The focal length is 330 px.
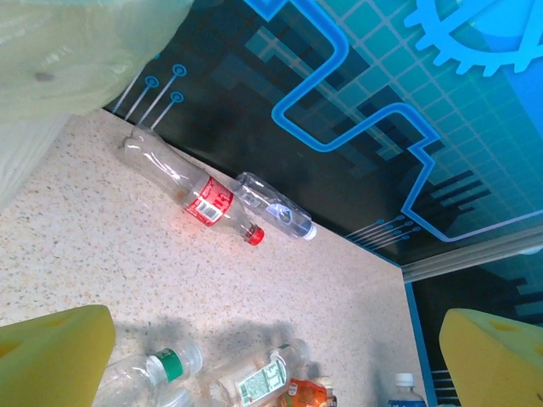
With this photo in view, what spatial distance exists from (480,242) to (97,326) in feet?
2.99

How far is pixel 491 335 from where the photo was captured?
0.07 m

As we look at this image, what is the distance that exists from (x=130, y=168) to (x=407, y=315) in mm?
731

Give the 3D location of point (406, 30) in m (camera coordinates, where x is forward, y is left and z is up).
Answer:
(0.374, -0.155, 0.197)

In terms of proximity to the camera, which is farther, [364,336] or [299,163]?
[364,336]

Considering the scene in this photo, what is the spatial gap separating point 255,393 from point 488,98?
1.609 feet

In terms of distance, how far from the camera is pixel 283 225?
1.956ft

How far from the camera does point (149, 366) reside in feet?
1.11

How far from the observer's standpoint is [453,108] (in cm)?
46.8

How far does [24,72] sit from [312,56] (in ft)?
1.12

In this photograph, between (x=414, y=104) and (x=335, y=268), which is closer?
(x=414, y=104)

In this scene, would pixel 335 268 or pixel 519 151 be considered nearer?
pixel 519 151

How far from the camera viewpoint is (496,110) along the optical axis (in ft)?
1.54

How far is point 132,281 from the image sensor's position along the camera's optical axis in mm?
394

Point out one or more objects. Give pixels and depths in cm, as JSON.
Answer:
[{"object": "cream bin", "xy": [68, 51], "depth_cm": 12.5}, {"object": "dark back wall", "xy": [339, 127], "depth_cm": 49.7}]

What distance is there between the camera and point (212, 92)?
17.53 inches

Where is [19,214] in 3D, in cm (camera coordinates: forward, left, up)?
(34.2, 26.3, -1.3)

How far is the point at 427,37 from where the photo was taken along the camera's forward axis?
1.249ft
